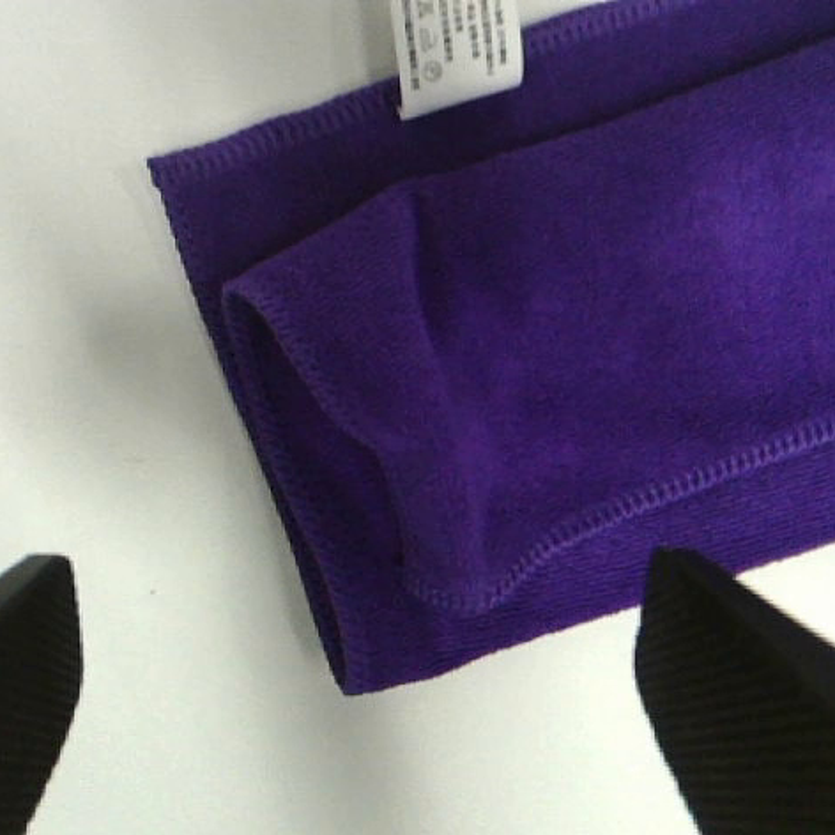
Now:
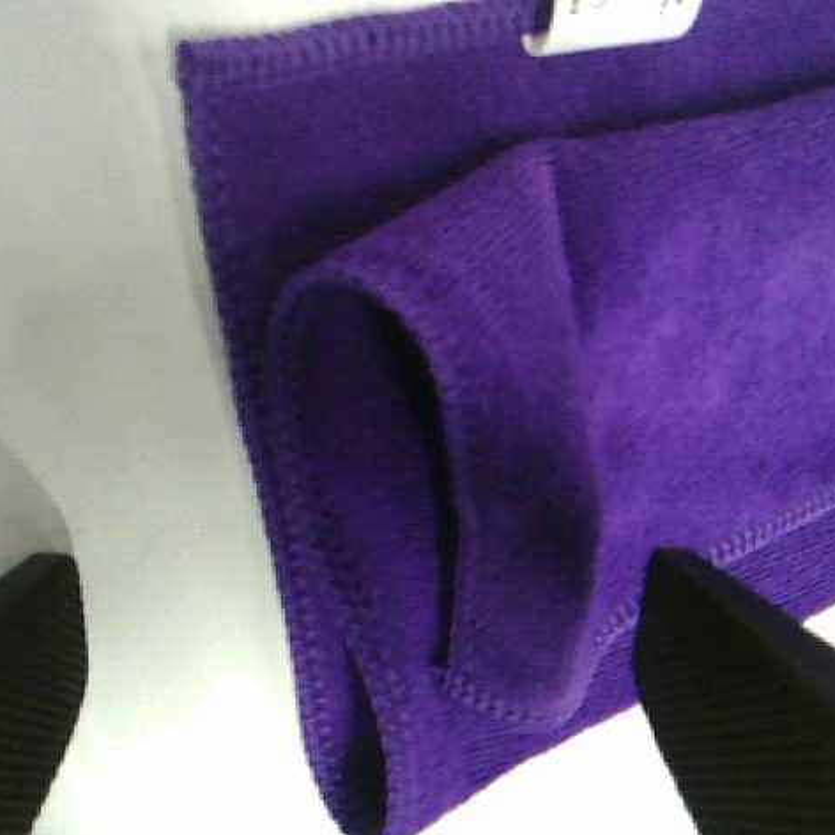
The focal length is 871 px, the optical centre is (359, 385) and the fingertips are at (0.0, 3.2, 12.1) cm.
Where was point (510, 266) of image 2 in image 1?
[347, 269]
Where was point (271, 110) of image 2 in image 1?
[218, 189]
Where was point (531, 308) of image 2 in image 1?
[361, 297]
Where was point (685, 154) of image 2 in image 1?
[513, 173]
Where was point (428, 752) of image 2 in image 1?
[382, 622]
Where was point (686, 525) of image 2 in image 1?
[618, 466]
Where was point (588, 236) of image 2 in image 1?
[441, 243]
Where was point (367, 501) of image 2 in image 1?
[323, 443]
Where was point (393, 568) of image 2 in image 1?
[357, 492]
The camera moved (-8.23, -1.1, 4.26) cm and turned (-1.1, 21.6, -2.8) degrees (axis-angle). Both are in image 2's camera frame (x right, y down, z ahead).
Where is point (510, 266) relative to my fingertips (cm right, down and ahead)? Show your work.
Same point in image 1: (347, 269)
Lens distortion: small
Corrected for the turn = (347, 269) rotated by (1.1, -21.6, 2.8) degrees = (7, 233)
Shift in x = 7 - 510 = -503 px
Pixels from centre = 7 - 359 = -352 px
Depth = (focal length * move right - pixels from centre * move ahead) / shift = (871 * (-8.23) - (-352) * 4.26) / (-503) = (-7168.33 - (-1499.52)) / (-503) = -5668.81 / (-503) = 11.3 cm
Right of the camera = (x - centre x) * depth / focal length = (510 - 359) * 11.3 / 871 = 2.0 cm
Down from the camera = (y - centre y) * depth / focal length = (266 - 385) * 11.3 / 871 = -1.5 cm
From the fingertips = (right, down, depth) - fingertips = (2.0, -1.5, 11.3) - (0.0, 3.2, 12.1) = (2.0, -4.7, -0.8) cm
Would the fingertips close on that exact spot? no
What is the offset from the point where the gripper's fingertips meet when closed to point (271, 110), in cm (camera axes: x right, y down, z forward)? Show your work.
Same point in image 1: (218, 189)
Lens distortion: small
Corrected for the turn = (218, 189) rotated by (1.1, -21.6, 2.8) degrees = (-149, 124)
Shift in x = -149 - 271 = -420 px
Pixels from centre = -149 - 359 = -508 px
Depth = (focal length * move right - pixels from centre * move ahead) / shift = (871 * (-8.23) - (-508) * 4.26) / (-420) = (-7168.33 - (-2164.08)) / (-420) = -5004.25 / (-420) = 11.9 cm
Right of the camera = (x - centre x) * depth / focal length = (271 - 359) * 11.9 / 871 = -1.2 cm
Down from the camera = (y - centre y) * depth / focal length = (110 - 385) * 11.9 / 871 = -3.8 cm
From the fingertips = (right, down, depth) - fingertips = (-1.2, -3.8, 11.9) - (0.0, 3.2, 12.1) = (-1.2, -7.0, -0.2) cm
Would the fingertips close on that exact spot? no
